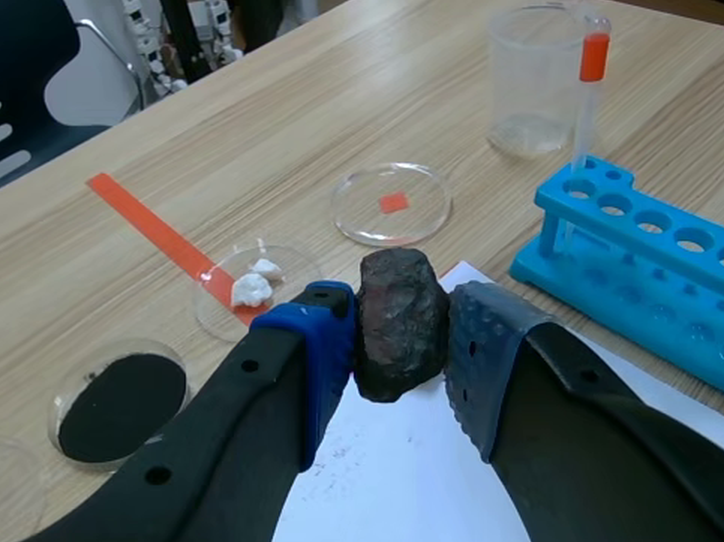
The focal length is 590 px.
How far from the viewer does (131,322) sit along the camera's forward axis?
0.404 metres

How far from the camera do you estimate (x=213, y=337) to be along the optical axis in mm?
388

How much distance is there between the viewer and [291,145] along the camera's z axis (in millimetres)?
532

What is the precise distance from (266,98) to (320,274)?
0.257 m

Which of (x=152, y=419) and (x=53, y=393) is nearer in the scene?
(x=152, y=419)

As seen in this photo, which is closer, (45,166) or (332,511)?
(332,511)

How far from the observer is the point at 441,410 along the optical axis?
334 millimetres

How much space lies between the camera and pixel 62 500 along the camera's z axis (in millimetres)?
316

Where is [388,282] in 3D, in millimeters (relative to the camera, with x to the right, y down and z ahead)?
(7, 3, 148)

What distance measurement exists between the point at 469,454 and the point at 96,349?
10.00 inches

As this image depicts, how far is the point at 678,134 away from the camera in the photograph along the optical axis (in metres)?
0.493

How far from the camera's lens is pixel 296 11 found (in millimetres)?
2368

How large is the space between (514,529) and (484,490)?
24 mm

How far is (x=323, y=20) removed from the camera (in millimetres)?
701

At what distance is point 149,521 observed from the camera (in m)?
0.067

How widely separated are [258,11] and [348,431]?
2141 millimetres

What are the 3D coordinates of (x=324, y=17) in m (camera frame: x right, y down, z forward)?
(-0.045, -0.298, 0.707)

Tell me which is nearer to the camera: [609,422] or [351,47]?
[609,422]

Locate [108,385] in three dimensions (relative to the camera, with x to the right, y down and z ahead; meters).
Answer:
(-0.162, 0.073, 0.365)

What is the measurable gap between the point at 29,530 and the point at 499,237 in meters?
0.349

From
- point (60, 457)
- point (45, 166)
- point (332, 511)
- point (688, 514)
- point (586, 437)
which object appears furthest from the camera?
point (45, 166)

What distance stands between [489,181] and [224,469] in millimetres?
422

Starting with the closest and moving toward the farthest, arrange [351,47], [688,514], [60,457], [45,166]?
[688,514] → [60,457] → [45,166] → [351,47]
